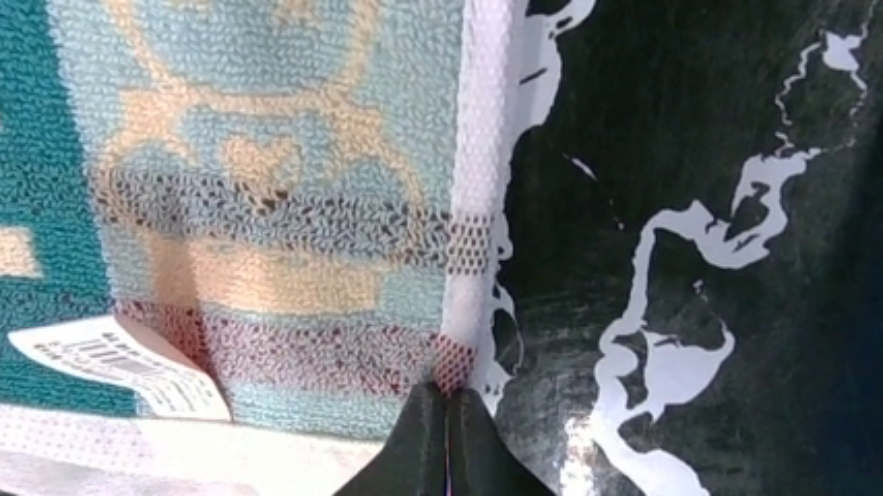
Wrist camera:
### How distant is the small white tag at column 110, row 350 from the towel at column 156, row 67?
~55 mm

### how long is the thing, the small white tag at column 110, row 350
~34 mm

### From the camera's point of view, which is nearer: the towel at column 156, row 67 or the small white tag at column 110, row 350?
the towel

